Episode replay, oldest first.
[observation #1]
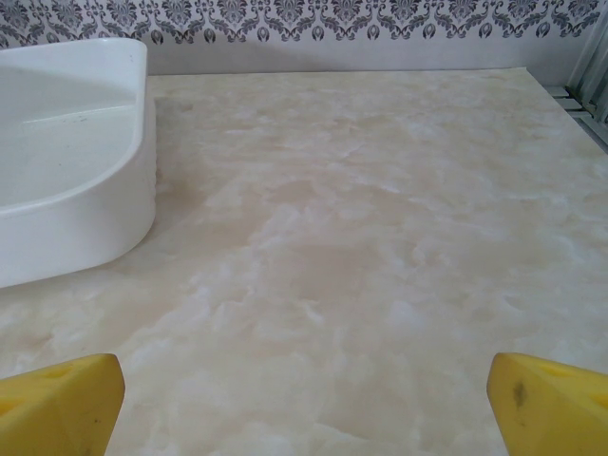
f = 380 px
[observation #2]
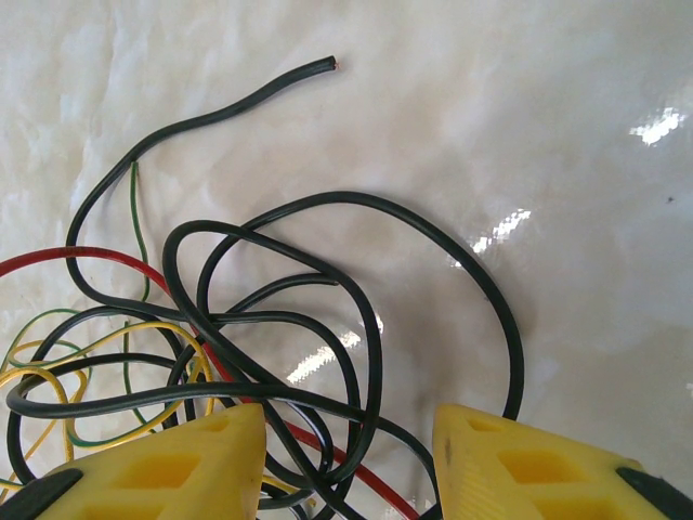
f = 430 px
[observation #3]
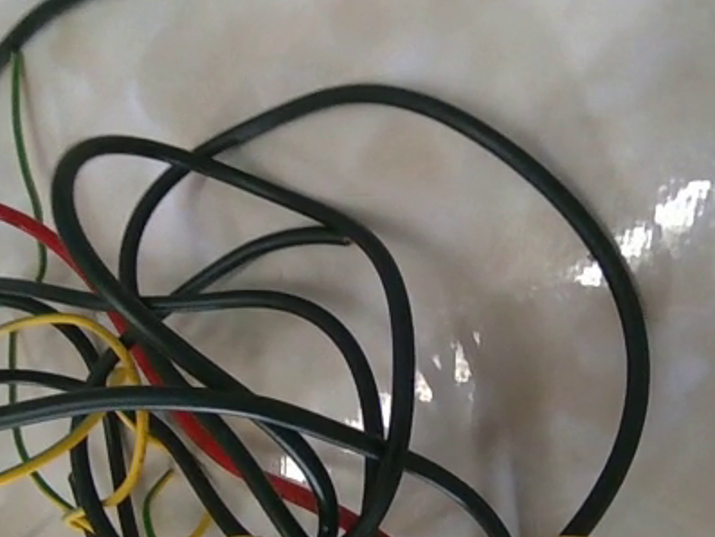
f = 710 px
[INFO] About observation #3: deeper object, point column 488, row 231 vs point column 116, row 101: Point column 116, row 101.
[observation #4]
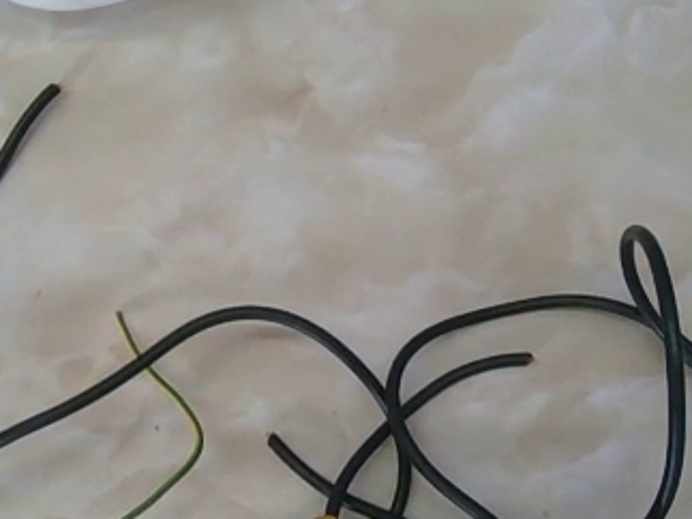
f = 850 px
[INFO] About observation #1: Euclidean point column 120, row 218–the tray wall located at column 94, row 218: 0.6 inches.
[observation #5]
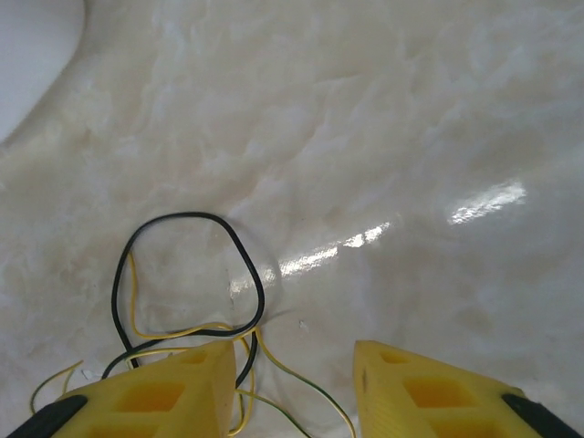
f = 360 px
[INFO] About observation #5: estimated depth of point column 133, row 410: 2.6 inches.
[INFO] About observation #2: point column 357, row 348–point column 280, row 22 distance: 3.7 inches.
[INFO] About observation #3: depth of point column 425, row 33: 4.4 inches.
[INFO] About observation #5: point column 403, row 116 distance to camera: 6.6 inches.
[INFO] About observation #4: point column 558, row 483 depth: 7.6 inches.
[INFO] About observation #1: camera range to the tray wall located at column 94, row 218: 7.8 inches.
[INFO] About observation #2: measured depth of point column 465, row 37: 3.9 inches.
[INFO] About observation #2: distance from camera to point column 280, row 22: 4.7 inches.
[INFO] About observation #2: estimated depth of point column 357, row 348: 4.8 inches.
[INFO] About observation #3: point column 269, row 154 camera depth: 5.1 inches.
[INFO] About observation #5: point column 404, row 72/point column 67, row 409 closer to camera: Point column 67, row 409.
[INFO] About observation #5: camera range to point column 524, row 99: 6.0 inches.
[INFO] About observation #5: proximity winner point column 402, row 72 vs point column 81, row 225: Point column 402, row 72.
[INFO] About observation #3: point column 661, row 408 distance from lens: 4.0 inches.
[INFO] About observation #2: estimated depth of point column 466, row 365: 4.3 inches.
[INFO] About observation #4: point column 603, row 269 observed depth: 8.3 inches.
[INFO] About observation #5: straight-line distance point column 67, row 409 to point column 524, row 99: 7.3 inches.
